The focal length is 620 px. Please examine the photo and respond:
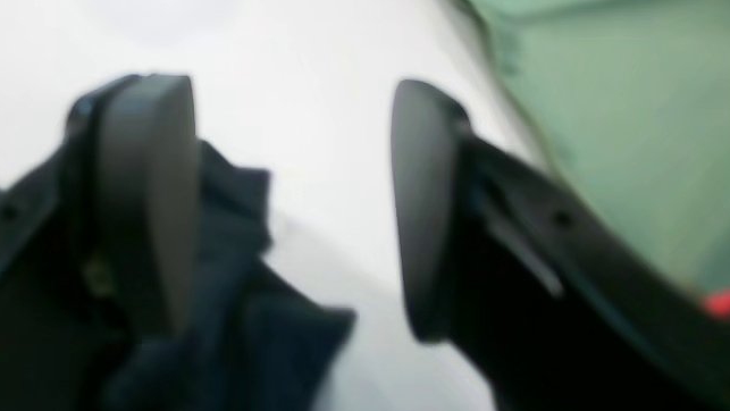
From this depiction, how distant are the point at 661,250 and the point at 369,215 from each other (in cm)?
10.8

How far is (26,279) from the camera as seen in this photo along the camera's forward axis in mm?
72

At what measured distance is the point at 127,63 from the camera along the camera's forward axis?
0.775ft

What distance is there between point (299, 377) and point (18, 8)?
0.187 meters

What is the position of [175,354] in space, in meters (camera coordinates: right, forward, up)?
(-0.055, 0.177, -0.043)

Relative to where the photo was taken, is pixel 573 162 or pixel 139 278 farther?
pixel 573 162

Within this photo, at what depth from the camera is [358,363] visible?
0.646ft

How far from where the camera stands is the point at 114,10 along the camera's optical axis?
249 millimetres

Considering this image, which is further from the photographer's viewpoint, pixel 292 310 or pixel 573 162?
pixel 573 162

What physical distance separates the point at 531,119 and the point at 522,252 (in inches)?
7.78

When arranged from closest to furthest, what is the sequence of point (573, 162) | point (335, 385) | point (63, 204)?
point (63, 204) → point (335, 385) → point (573, 162)

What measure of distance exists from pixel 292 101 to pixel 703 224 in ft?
0.540

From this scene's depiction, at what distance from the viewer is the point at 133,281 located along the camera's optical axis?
8.9 cm

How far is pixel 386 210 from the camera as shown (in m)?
0.229

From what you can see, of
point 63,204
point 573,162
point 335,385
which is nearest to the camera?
point 63,204

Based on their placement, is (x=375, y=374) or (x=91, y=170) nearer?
(x=91, y=170)

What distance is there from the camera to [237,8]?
266 millimetres

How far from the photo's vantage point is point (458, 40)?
0.286 m

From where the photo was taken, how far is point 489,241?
3.37 inches

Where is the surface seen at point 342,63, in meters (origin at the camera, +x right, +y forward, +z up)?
(-0.010, 0.263, 0.061)

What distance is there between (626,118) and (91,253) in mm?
246

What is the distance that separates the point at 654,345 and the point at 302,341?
14.1 cm

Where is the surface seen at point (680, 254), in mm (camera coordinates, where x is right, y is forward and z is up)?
(114, 244, -18)
